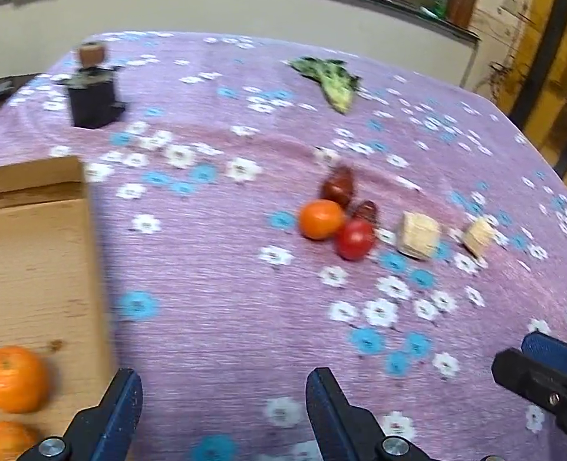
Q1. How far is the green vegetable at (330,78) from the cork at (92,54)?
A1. My estimate is 32.9 cm.

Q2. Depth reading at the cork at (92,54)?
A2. Around 30.7 cm.

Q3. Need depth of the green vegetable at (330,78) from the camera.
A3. Around 50.5 cm.

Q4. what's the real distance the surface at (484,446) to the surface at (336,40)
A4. Close to 138.4 cm.

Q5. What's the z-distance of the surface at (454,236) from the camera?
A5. Approximately 32.8 cm.

